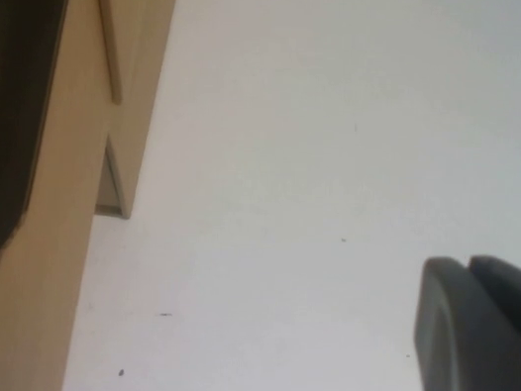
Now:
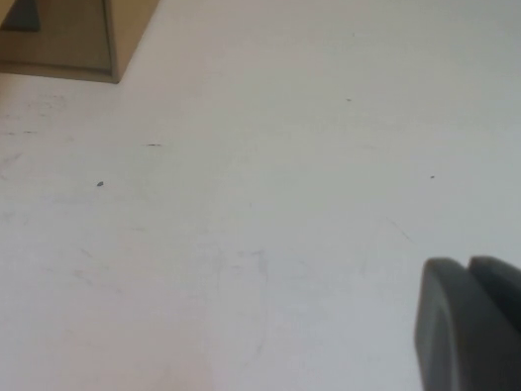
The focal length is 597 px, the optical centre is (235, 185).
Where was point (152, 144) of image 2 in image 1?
[163, 312]
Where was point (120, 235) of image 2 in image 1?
out of view
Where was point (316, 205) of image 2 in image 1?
out of view
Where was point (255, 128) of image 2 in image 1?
[256, 287]
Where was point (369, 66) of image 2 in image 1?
[367, 188]
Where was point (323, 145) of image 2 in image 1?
[316, 312]
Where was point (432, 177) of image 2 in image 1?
[407, 355]
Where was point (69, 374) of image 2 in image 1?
out of view
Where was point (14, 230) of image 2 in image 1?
out of view
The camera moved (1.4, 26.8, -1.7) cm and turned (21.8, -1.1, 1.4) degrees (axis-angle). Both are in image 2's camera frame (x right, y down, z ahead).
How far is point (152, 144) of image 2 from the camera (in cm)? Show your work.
In image 1: (163, 312)
Lens distortion: small
With the camera's turn undone = (163, 312) rotated by (-21.8, 1.1, -1.4) degrees = (170, 586)
Shift in y = 586 - 144 = 442 px
Pixels from centre = 586 - 185 = 401 px
Depth = (focal length · move down - pixels from centre · move ahead) / shift = (597 · 26.8 - 401 · (-1.7)) / 442 = (15999.6 - (-681.7)) / 442 = 16681.3 / 442 = 37.7 cm
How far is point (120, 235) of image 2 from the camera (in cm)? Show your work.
In image 1: out of view, so can't triangulate
Depth by eye ≈ 31.5 cm
